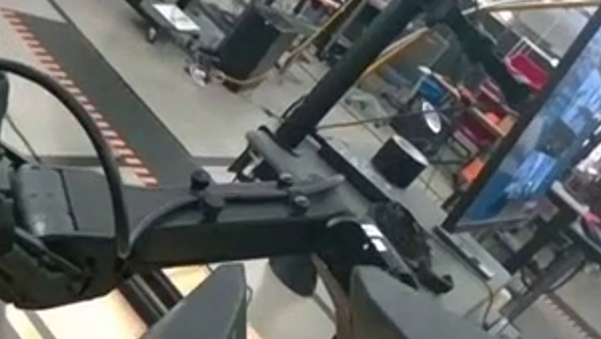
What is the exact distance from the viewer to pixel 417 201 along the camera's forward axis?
1.398 metres

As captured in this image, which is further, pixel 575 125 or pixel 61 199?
pixel 575 125

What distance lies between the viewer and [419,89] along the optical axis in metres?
5.070

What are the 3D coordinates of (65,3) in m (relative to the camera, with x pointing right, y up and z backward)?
(-1.452, 1.023, -3.883)

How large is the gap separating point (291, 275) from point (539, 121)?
2.079 m

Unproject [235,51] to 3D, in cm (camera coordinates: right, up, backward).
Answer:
(-47.5, 84.0, -461.4)

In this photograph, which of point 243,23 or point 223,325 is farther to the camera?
point 243,23

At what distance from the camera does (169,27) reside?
4.469 meters

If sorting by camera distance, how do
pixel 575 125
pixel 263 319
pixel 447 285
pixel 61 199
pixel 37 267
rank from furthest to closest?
pixel 263 319, pixel 575 125, pixel 447 285, pixel 61 199, pixel 37 267

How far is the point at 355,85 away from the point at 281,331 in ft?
5.592

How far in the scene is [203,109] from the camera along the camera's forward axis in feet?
13.119

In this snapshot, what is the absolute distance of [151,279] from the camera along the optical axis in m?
0.836

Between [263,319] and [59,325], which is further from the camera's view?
[263,319]

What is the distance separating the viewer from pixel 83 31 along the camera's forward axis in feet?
12.280

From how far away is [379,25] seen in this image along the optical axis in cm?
110.7

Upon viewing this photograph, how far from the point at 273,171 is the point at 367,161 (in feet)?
1.105

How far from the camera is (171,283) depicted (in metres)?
0.844

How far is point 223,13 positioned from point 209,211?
5101 mm

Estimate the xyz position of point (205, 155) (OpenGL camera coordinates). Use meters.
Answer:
(-0.524, 0.076, -3.497)

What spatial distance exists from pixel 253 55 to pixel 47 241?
14.376ft

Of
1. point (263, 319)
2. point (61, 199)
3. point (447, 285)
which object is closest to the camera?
point (61, 199)

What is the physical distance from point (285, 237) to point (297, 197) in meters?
0.029

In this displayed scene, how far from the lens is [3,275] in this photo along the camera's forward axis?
0.312 metres
